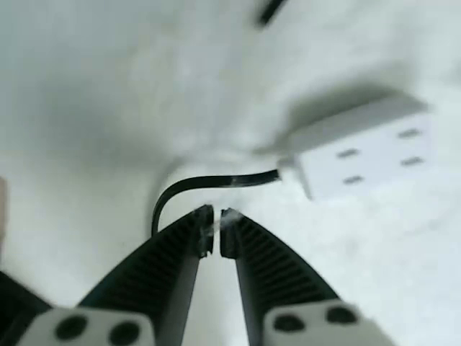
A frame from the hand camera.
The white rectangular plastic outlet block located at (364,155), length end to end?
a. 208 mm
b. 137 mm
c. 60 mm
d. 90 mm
c.
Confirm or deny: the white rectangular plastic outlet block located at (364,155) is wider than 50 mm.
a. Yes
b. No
b.
